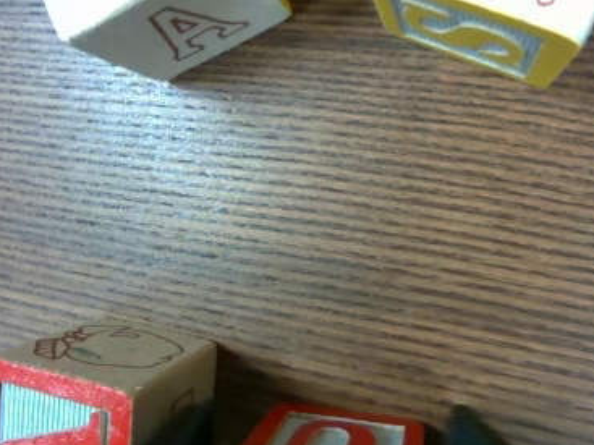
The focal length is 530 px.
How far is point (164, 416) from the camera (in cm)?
9.0
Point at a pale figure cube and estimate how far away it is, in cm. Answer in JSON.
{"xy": [151, 5], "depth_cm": 7.8}
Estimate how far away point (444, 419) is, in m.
0.099
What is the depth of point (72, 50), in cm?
11.2
